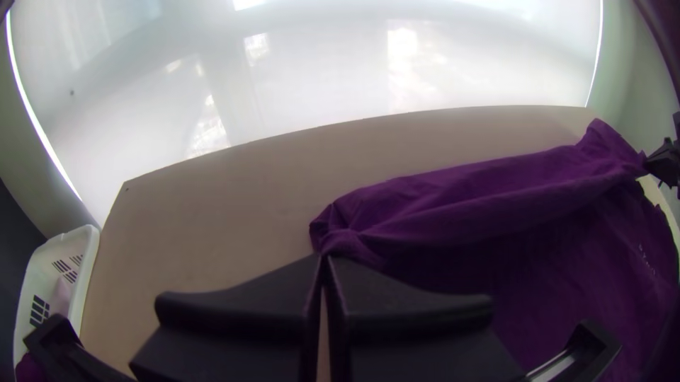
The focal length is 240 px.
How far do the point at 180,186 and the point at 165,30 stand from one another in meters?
0.280

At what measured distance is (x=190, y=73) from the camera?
343mm

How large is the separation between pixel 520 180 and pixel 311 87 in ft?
1.184

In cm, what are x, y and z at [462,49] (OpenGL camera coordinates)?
(29.0, 30.6, -38.0)

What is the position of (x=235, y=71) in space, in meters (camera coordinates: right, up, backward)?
(-0.150, 0.215, -0.363)

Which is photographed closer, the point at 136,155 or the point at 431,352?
the point at 431,352

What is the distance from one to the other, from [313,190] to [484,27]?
0.516 meters

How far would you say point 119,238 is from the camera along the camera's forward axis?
0.228 metres

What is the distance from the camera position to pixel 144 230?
231mm

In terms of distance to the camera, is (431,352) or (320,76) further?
(320,76)

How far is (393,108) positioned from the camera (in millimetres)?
458

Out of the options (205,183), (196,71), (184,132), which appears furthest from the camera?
(184,132)

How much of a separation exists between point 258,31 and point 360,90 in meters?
0.215

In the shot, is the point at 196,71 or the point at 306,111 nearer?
the point at 196,71

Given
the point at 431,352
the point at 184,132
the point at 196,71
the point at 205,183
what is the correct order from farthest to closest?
the point at 184,132 → the point at 196,71 → the point at 205,183 → the point at 431,352

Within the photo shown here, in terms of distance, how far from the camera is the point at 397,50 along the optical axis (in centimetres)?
38.0

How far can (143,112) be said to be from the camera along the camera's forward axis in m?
0.362

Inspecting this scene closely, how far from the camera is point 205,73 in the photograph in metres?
0.352

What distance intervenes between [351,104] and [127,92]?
1.461 ft

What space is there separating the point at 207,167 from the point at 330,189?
171mm

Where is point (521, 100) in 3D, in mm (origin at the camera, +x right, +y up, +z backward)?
(557, 267, -476)

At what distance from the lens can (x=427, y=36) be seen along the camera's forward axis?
0.362 meters

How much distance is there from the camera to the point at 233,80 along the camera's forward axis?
1.227ft
